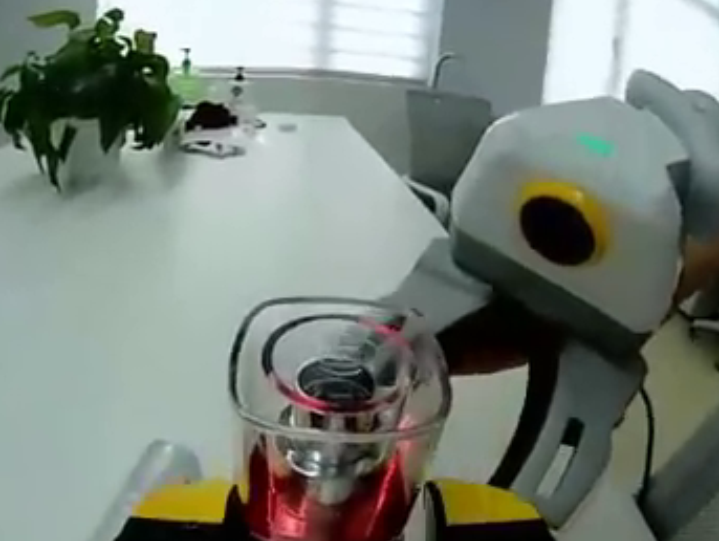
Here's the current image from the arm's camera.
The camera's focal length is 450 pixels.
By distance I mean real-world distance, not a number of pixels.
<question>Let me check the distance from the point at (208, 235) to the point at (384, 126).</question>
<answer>1.895 m.</answer>
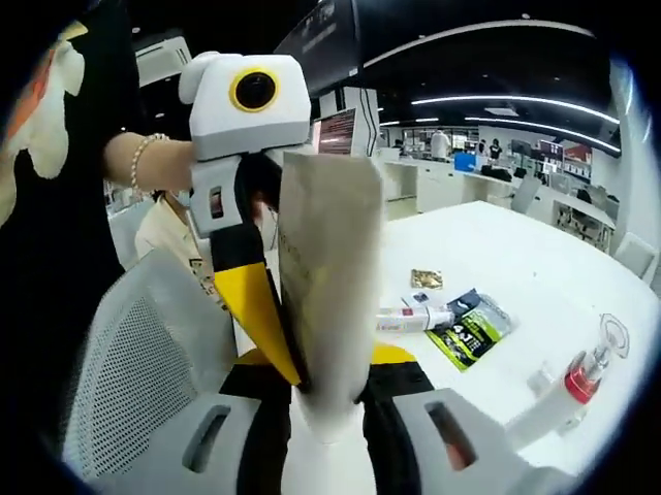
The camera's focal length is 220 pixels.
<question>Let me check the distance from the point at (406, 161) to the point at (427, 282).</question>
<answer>3.510 m.</answer>
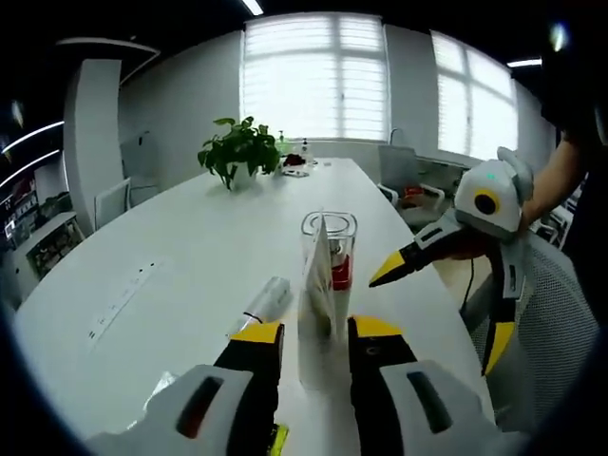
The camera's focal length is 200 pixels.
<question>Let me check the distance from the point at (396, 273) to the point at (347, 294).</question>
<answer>0.078 m.</answer>
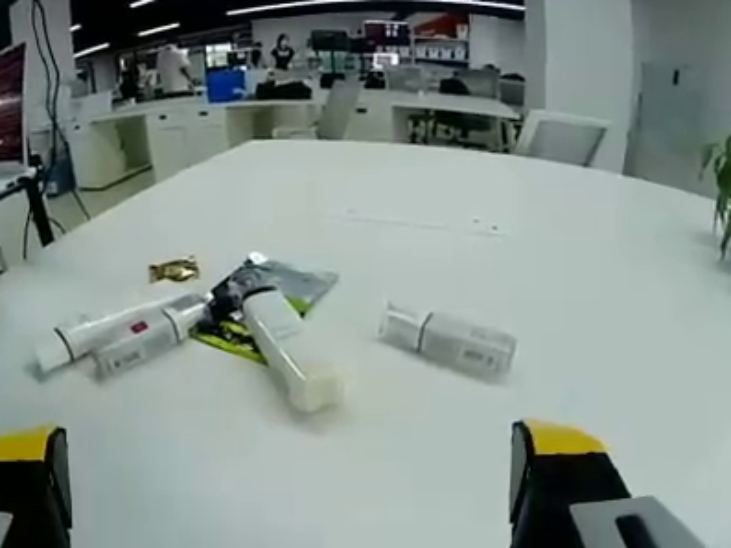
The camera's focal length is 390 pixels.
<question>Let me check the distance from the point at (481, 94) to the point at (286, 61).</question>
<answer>3.297 m.</answer>
